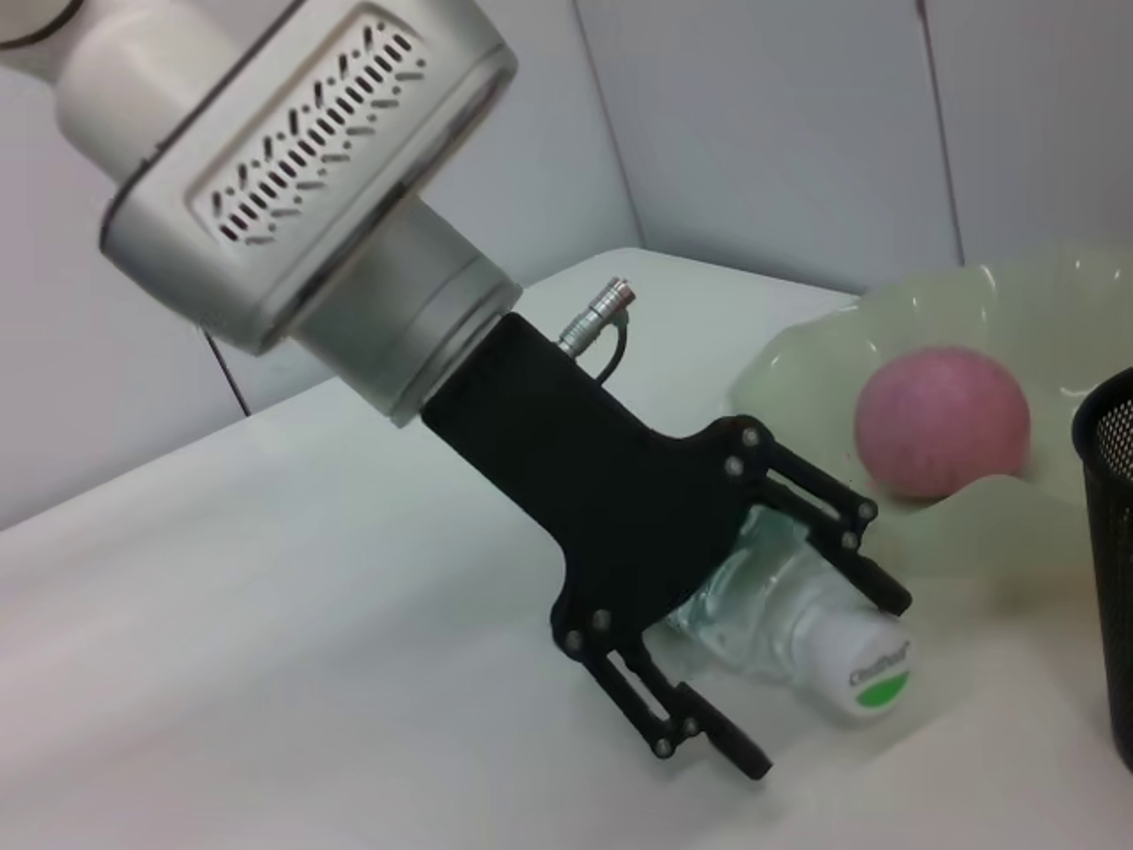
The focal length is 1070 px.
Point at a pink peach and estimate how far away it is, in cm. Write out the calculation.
Position in the image: (942, 420)
Edge pixels: (858, 448), (1022, 393)
Size in the image = sqrt((1022 - 858)^2 + (448 - 393)^2) = 173 px
True size: about 6.5 cm
Distance = focal length * true size / size in the image = 1070 * 6.5 / 173 = 40.2 cm
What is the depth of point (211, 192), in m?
0.25
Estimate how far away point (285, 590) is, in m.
0.56
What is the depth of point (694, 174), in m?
0.81
